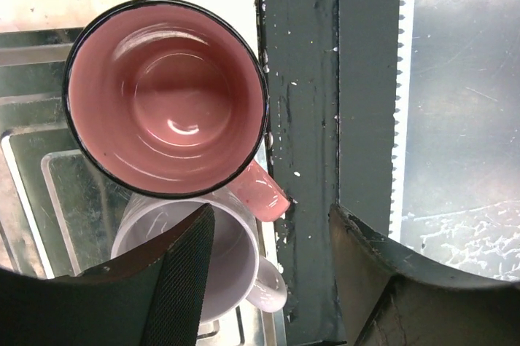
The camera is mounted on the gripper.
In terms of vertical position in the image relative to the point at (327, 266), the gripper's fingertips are further up.
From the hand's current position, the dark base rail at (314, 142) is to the right.
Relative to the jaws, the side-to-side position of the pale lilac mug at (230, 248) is 0.035 meters left.
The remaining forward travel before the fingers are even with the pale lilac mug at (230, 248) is 0.041 meters.
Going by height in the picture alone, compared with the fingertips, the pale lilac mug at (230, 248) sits lower.
